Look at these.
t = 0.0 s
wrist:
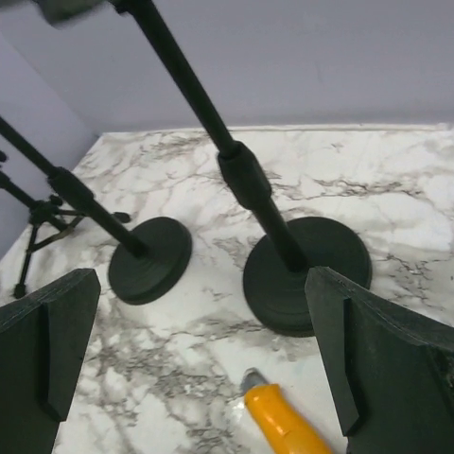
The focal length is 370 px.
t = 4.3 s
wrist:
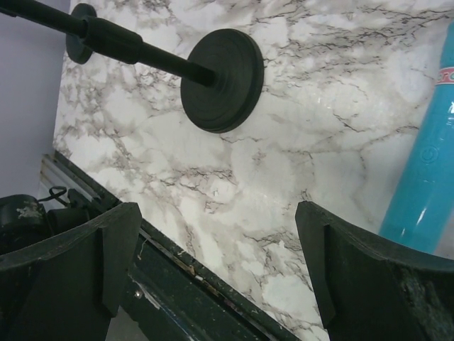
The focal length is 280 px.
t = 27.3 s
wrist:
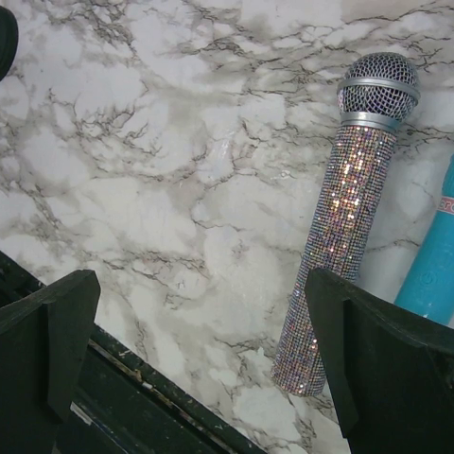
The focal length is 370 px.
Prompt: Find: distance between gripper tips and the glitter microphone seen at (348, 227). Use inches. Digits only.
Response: 5.0

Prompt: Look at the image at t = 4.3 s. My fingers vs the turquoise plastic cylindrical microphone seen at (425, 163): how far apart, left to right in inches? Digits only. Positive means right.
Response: +4.8

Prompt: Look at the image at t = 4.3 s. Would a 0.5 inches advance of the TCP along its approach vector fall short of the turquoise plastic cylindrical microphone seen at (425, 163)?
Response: Yes.

